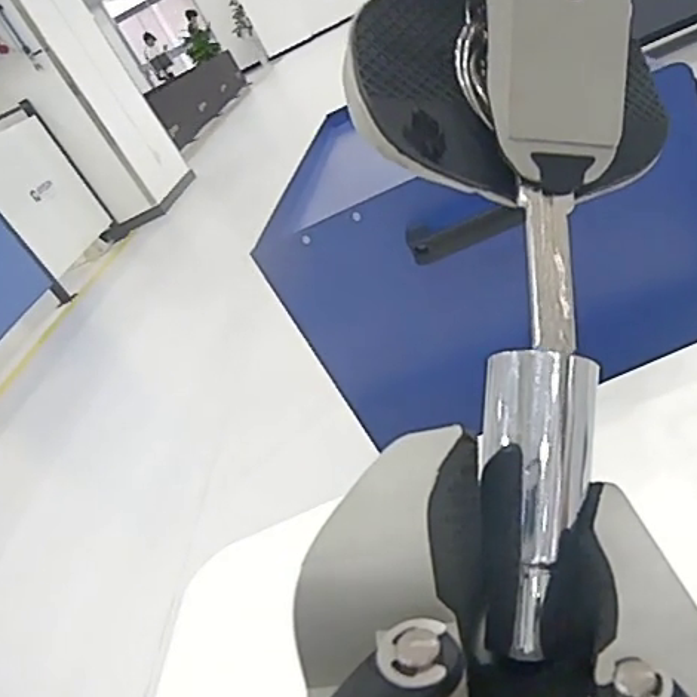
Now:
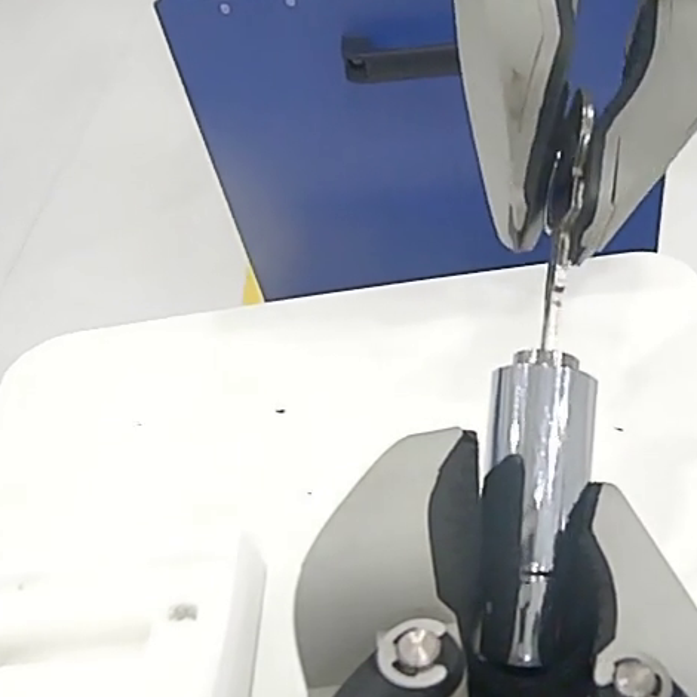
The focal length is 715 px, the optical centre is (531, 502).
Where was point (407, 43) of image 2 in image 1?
[458, 219]
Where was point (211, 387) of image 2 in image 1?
hidden
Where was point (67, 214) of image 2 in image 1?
[238, 446]
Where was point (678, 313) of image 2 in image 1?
out of view
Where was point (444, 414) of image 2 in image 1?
hidden
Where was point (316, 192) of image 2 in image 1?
[415, 367]
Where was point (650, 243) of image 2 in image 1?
out of view
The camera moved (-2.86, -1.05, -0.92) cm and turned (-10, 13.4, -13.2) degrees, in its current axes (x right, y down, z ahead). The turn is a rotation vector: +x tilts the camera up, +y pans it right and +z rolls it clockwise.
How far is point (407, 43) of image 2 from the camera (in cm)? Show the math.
In image 1: (458, 219)
Lens distortion: too large to triangulate
Estimated depth ≈ 54.9 cm
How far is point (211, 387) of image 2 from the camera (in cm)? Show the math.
In image 1: hidden, so can't triangulate
Estimated depth ≈ 55.8 cm
